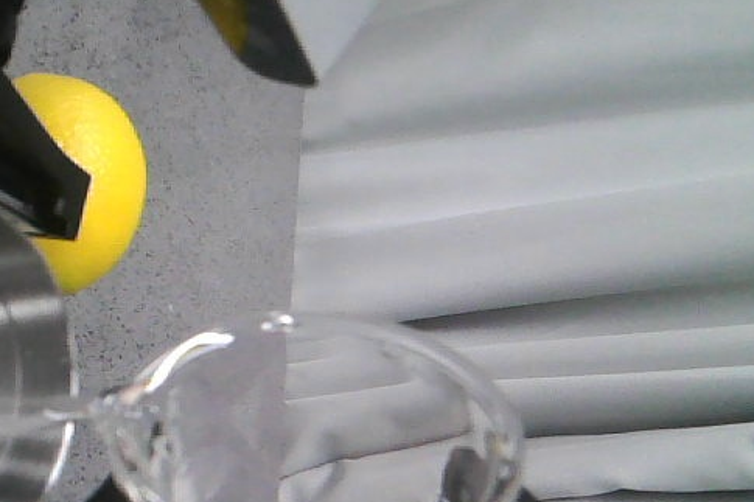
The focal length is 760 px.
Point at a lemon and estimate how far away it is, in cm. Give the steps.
Location: (81, 115)
Edges: (74, 79), (100, 278)
Size in pixels = √((100 - 74)² + (278 - 79)²) = 201 px
True size ≈ 7.4 cm
Depth = focal length × true size / size in pixels = 760 × 7.4 / 201 = 28.0 cm
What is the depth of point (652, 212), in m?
0.589
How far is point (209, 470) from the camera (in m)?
0.116
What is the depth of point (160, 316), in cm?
46.1
